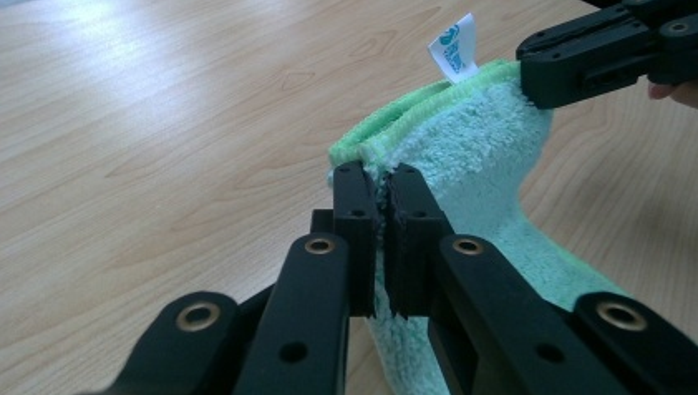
From the camera, how far is the towel at column 486, row 165? Tell me briefly.
Maybe 4.8 inches.
Along the viewing direction, how far away is the spot at pixel column 155, row 93? Tell me briefly.
Roughly 9.7 inches from the viewpoint.
What distance is the spot at pixel column 463, row 349 from the camera at? Tell me briefly.
About 2.7 inches from the camera.
